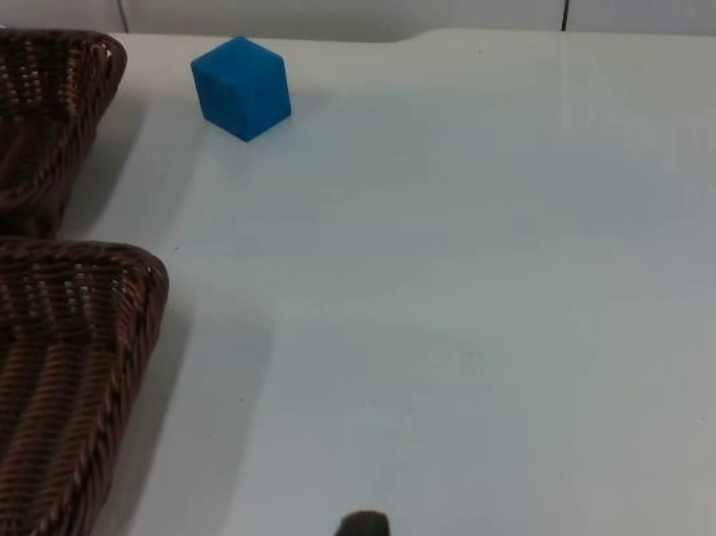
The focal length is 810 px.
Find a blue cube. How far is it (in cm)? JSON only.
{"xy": [239, 79], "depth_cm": 59.2}
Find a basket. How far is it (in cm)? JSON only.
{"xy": [82, 304], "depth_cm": 47.0}
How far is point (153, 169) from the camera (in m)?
0.605
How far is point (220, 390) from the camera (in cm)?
47.6
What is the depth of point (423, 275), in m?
0.537
